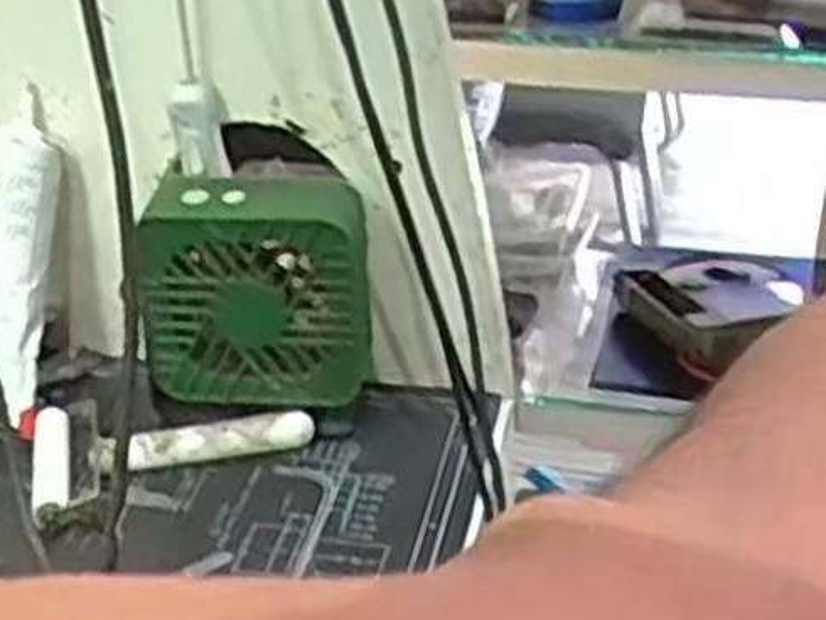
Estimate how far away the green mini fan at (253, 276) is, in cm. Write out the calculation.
Opposite edges: (137, 291), (369, 291)
Actual size ≈ 10.4 cm
Size in the image = 369 - 137 = 232 px
Focal length ≈ 1340 px
Distance from the camera = focal length · actual size / size in the image = 1340 · 10.4 / 232 = 60.1 cm
